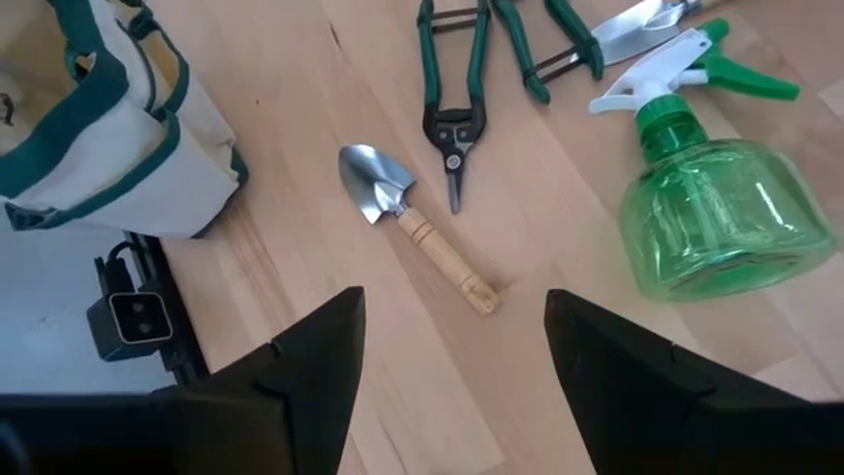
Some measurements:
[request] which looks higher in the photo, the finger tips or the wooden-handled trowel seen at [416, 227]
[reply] the wooden-handled trowel seen at [416, 227]
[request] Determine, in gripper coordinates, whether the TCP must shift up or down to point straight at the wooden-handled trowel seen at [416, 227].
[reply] down
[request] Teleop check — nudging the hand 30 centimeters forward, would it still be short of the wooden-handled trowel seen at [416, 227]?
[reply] no
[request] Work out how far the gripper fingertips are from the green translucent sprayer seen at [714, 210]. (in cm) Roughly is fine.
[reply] 17 centimeters
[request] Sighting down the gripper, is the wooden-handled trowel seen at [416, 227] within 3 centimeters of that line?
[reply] no
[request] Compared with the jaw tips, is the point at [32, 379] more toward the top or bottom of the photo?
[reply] bottom
